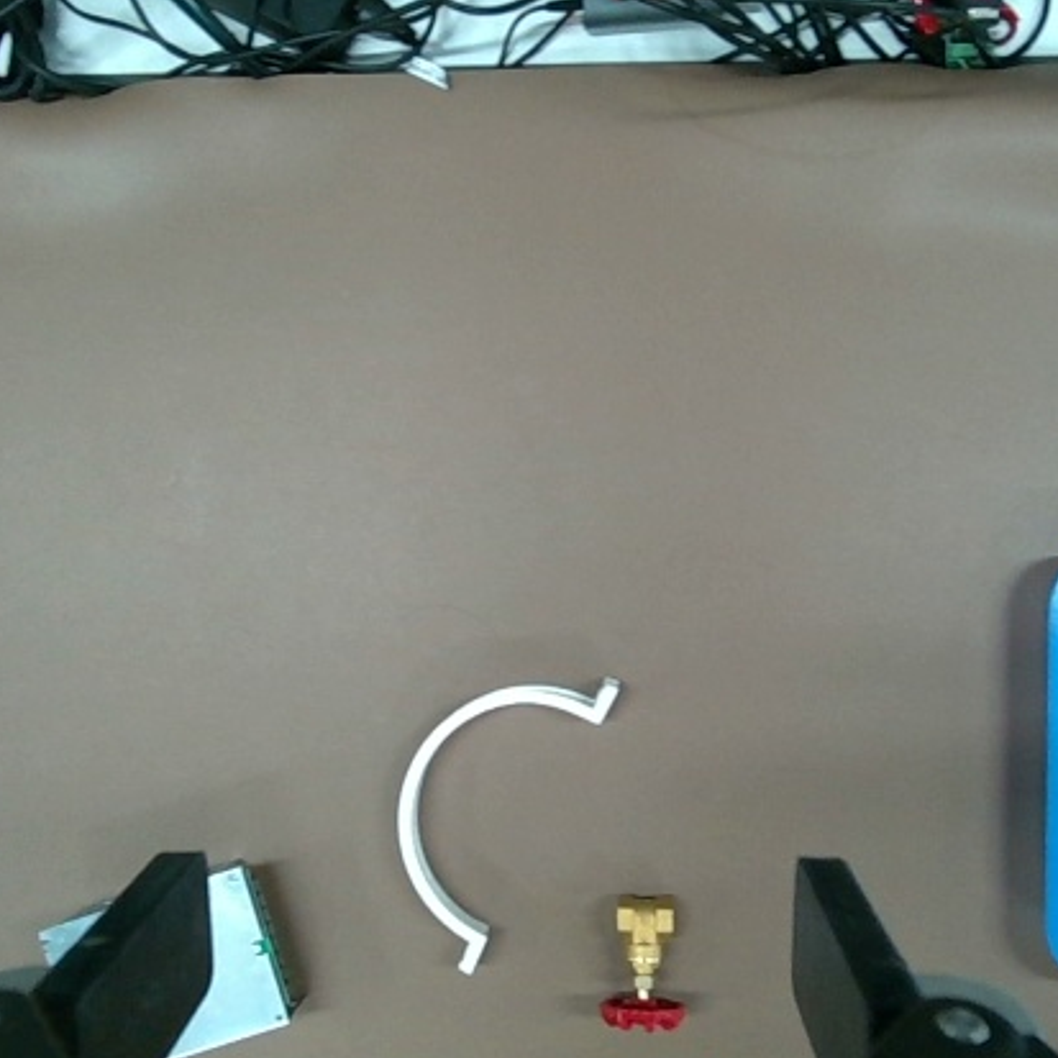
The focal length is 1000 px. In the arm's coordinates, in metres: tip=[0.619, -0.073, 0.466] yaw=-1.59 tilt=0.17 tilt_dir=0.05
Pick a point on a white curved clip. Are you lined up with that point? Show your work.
White curved clip: at (593, 710)
Going straight down, the gripper lands at: (560, 699)
Gap right in the image ≈ 0.020 m
Gap up in the image ≈ -0.008 m
Image right, in the arm's axes = (cos(yaw), sin(yaw)) = (cos(-1.59), sin(-1.59)) = (-0.019, -1.000)
Image up, in the arm's axes = (-sin(yaw), cos(yaw)) = (1.000, -0.019)
Move = gap right × image right + gap up × image up = 0.020 × (-0.019, -1.000) + (-0.008) × (1.000, -0.019) = (-0.008, -0.020) m
Goal = tip + move = (0.619, -0.073) + (-0.008, -0.020) = (0.611, -0.093) m
Length of the move = √((-0.008)² + (-0.020)²) = 0.022 m
Lined up (within 0.02 m)? 0.022 ≥ 0.02, so no
